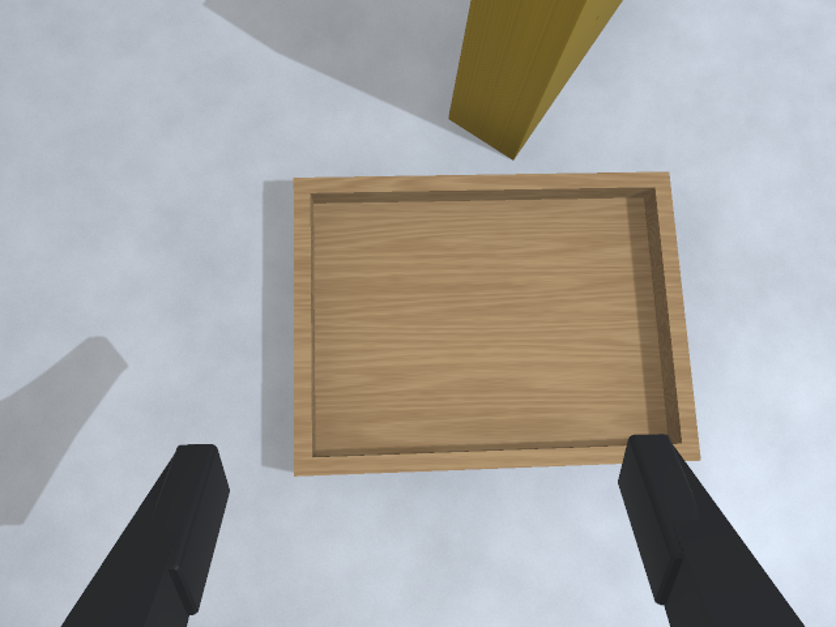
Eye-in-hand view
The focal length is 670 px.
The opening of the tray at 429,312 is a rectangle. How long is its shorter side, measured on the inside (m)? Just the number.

0.13

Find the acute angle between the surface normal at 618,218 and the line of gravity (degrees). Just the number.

0

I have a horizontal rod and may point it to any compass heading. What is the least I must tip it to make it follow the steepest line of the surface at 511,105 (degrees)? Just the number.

90

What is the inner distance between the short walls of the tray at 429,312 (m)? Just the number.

0.18

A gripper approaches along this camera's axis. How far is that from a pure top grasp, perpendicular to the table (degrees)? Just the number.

11

